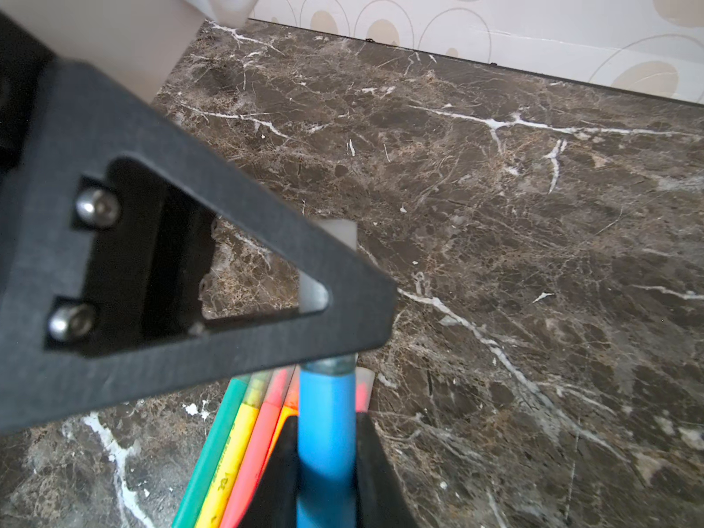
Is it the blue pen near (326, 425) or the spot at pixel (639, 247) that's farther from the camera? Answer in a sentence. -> I'd go with the spot at pixel (639, 247).
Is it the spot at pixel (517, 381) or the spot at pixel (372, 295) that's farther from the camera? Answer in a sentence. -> I'd go with the spot at pixel (517, 381).
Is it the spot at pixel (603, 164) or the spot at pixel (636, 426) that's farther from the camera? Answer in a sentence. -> I'd go with the spot at pixel (603, 164).
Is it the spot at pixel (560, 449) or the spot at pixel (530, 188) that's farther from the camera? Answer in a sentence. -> I'd go with the spot at pixel (530, 188).
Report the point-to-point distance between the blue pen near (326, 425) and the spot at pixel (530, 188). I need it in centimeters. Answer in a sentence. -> They're about 30.8 centimeters apart.
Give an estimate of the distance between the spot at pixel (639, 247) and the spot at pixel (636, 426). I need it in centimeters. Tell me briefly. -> Roughly 13.6 centimeters.
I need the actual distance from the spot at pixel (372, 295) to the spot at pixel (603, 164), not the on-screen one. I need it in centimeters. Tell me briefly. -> roughly 34.8 centimeters
